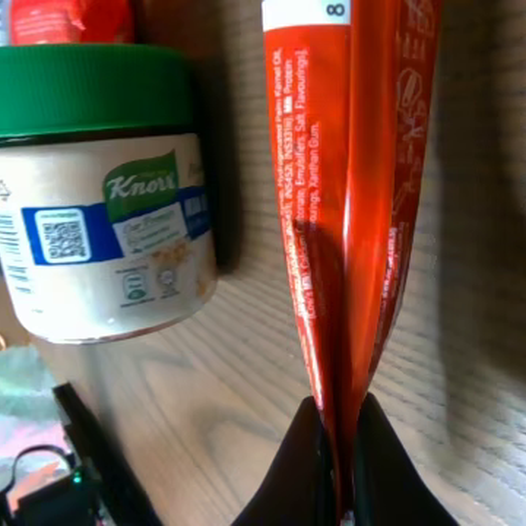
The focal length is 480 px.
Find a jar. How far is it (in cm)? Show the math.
Location: (78, 108)
Opposite edges: (65, 46), (110, 339)
Size in the image = sqrt((110 - 65)^2 + (339 - 46)^2) = 296 px
Actual size ≈ 8.1 cm
Distance = focal length * actual size / size in the image = 480 * 8.1 / 296 = 13.1 cm
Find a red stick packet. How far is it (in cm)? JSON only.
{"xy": [351, 50], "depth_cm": 7.0}
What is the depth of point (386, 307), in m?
0.080
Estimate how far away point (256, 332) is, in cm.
17.4
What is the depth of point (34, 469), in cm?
53.3
